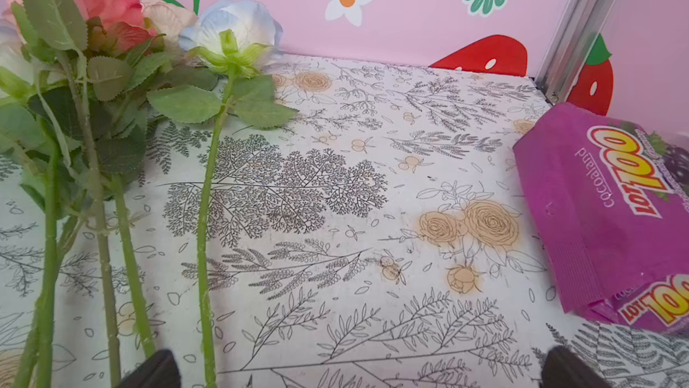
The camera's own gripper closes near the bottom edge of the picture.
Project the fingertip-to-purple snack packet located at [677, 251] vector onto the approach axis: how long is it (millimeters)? 86 mm
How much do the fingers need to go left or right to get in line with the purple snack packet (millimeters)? 162 mm to the right
